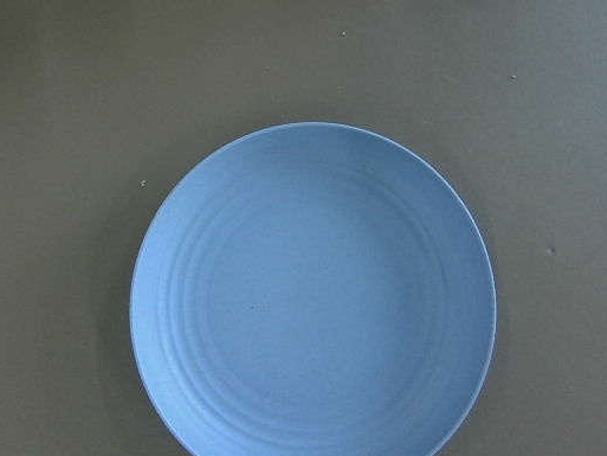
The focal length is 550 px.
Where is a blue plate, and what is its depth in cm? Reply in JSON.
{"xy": [312, 293], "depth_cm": 35.2}
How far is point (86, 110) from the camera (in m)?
0.356
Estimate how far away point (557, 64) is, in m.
0.390
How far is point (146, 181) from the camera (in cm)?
35.5
